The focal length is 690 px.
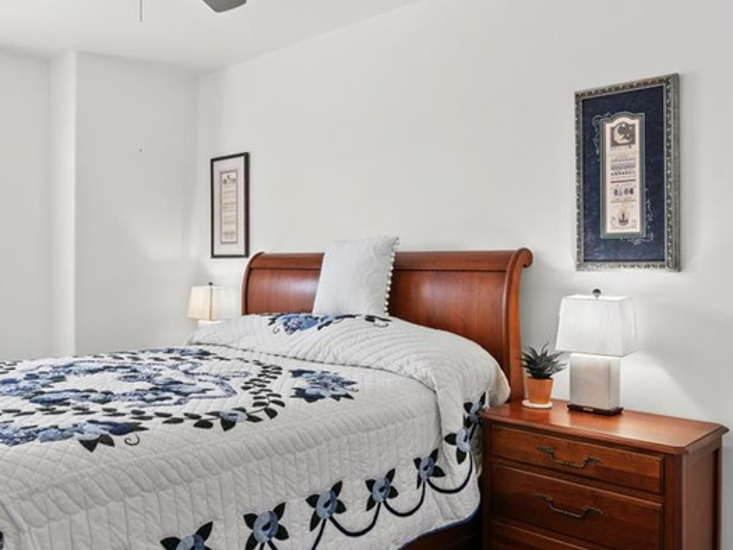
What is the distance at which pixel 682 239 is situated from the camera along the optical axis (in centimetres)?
269

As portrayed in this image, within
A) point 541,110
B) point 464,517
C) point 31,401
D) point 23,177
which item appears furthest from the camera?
point 23,177

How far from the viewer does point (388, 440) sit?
2.29m

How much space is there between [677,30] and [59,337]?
11.9 ft

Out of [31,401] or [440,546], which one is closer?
[31,401]

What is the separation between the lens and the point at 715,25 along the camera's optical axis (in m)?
2.63

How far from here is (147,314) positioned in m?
4.40

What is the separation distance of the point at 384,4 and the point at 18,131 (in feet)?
7.76

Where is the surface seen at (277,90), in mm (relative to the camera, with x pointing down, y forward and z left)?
(-1122, 4174, 558)

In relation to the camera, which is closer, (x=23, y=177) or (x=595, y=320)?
(x=595, y=320)

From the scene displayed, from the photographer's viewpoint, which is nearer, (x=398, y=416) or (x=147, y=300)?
(x=398, y=416)

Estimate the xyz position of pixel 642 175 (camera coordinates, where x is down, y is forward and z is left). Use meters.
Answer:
(-0.38, 2.76, -1.03)

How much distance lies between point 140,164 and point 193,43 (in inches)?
33.9

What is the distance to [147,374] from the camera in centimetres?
253

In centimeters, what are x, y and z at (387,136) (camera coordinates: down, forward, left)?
(-71, 360, -9)

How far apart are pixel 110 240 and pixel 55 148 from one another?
698mm

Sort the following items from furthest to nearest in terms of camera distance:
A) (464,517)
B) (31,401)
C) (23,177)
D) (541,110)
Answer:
(23,177) → (541,110) → (464,517) → (31,401)

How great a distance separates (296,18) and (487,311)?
1854mm

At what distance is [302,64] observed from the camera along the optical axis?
13.2 ft

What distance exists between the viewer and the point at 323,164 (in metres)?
3.90

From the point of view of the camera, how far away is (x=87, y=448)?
5.15 feet

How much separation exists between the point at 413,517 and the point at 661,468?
0.78 metres

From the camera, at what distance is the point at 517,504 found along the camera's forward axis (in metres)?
2.53
